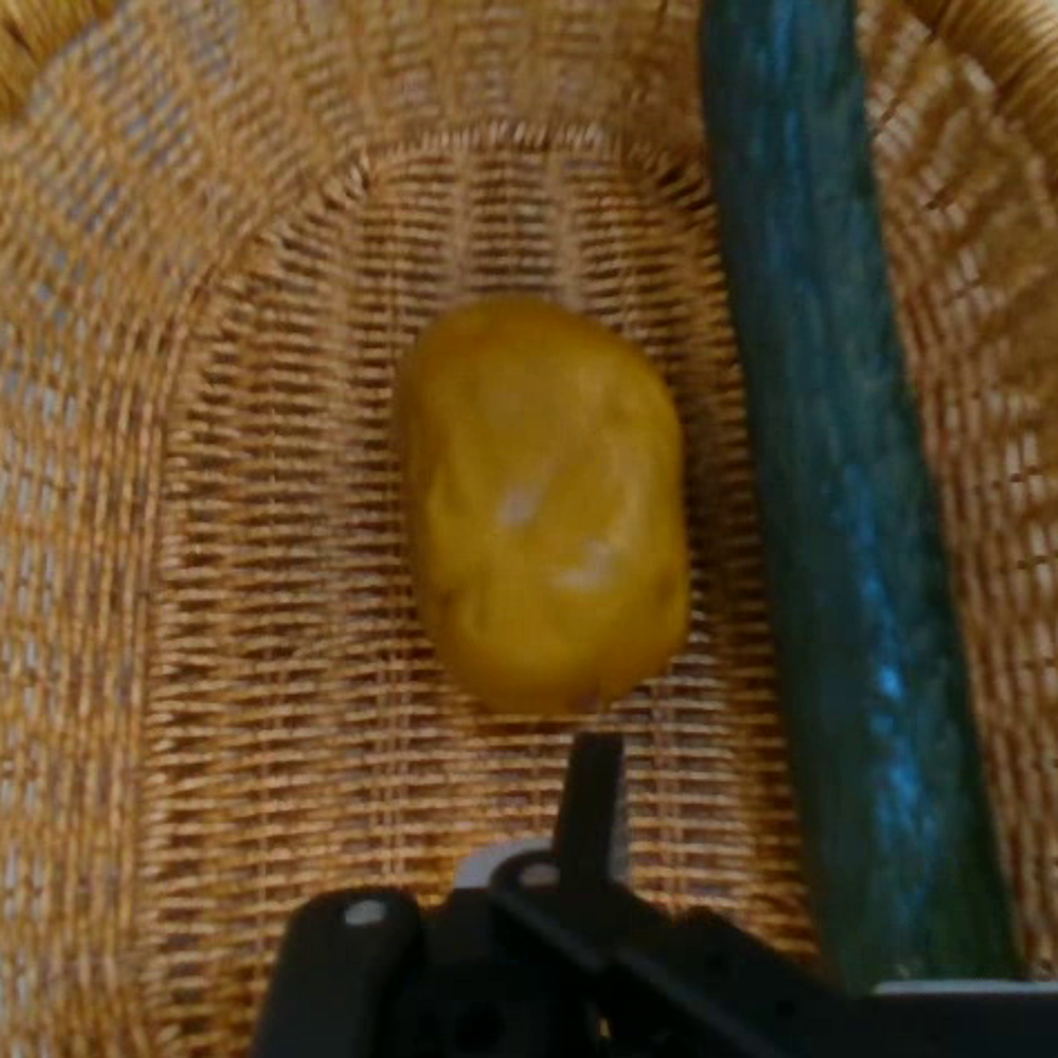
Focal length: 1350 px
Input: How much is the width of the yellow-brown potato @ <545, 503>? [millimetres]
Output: 56
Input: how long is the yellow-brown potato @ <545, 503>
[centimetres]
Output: 9.0
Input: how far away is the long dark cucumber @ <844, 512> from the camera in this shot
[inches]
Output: 10.6
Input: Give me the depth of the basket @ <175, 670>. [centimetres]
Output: 30.5
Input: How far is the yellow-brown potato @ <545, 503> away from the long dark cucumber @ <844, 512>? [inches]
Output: 2.4
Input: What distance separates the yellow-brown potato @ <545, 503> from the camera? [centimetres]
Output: 26.7
